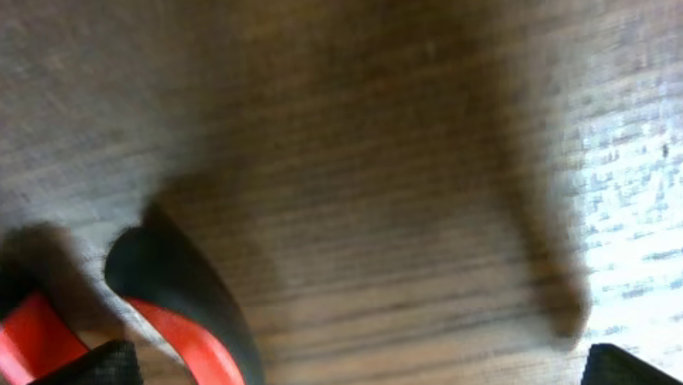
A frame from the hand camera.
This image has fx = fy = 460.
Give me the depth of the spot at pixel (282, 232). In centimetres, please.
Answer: approximately 8.9 centimetres
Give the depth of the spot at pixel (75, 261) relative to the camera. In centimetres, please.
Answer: approximately 9.5 centimetres
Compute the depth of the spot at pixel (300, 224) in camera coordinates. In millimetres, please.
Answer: approximately 88 millimetres
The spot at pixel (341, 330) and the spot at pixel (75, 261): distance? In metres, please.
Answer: approximately 0.057 metres
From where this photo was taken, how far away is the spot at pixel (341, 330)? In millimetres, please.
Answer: approximately 101 millimetres
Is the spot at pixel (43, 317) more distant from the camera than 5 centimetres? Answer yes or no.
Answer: yes
